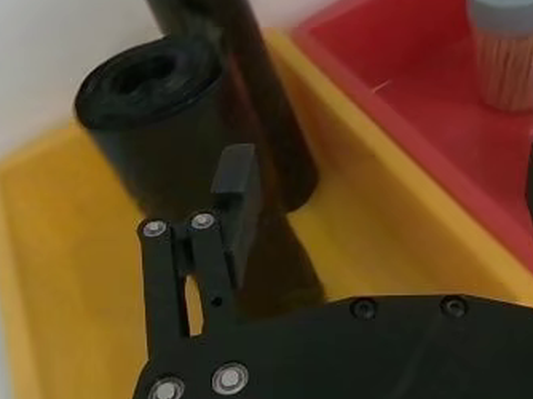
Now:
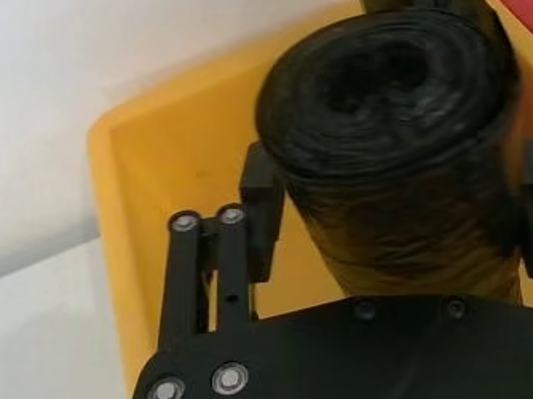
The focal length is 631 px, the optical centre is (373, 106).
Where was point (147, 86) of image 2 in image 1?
[29, 141]
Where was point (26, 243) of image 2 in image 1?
out of view
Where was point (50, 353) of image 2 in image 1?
out of view
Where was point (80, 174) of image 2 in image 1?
out of view
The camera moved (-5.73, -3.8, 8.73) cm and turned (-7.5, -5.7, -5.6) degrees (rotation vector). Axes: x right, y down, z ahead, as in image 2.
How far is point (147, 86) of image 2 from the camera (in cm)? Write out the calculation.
Same point in image 1: (29, 141)
Lens distortion: small
Without the rotation = (29, 141) rotated by (7.5, 5.7, 5.6) degrees = (107, 29)
Shift in y = 29 - 86 = -57 px
Pixels from centre = 29 - 106 = -77 px
Depth = (focal length × move down - pixels from centre × move ahead) / shift = (631 × (-3.8) - (-77) × 8.73) / (-57) = (-2397.8 - (-672.21)) / (-57) = -1725.59 / (-57) = 30.3 cm
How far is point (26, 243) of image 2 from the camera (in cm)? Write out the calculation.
Same point in image 1: out of view, so can't triangulate
Estimated depth ≈ 34.0 cm
